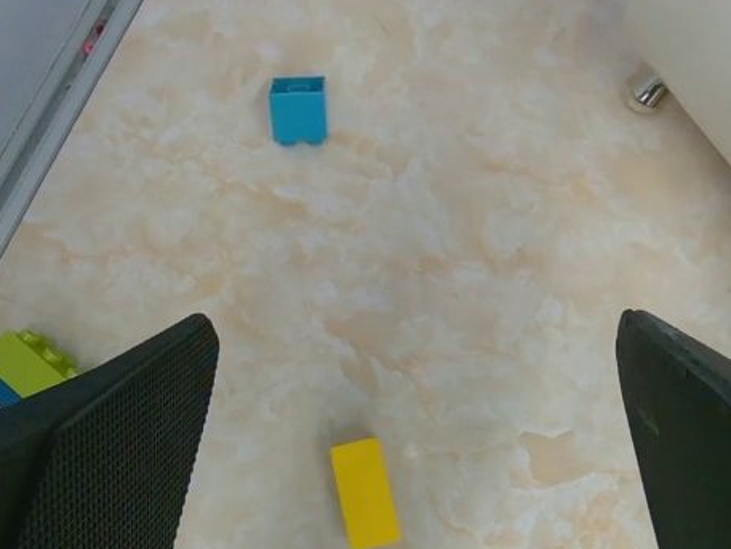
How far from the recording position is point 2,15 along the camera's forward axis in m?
0.42

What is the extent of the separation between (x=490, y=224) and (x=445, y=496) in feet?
0.50

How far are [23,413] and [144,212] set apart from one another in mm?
323

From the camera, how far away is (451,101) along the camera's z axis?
420 millimetres

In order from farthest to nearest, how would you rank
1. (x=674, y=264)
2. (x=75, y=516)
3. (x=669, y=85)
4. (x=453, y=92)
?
(x=453, y=92) > (x=674, y=264) > (x=669, y=85) > (x=75, y=516)

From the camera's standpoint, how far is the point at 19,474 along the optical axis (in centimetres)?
8.0

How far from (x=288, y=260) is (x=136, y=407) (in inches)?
11.34

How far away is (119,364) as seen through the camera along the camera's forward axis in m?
0.12

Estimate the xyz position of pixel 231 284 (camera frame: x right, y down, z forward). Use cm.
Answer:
(-7.4, 0.5, 39.4)

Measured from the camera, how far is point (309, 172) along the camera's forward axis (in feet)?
1.34

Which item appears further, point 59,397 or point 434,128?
point 434,128

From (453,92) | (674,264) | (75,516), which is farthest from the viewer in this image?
(453,92)

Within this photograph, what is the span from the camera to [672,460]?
0.11 m

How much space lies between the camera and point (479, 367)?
382mm

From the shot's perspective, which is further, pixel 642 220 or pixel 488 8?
pixel 488 8

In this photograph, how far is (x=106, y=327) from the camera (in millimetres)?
389

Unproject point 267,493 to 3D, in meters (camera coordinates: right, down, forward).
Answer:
(-0.050, 0.113, 0.368)

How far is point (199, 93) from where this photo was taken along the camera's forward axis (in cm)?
42.2

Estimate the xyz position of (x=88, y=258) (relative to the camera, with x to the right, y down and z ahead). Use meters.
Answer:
(-0.154, -0.010, 0.398)

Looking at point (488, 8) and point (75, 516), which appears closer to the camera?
point (75, 516)

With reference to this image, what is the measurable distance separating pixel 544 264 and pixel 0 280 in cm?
30.4

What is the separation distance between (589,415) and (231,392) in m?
0.20
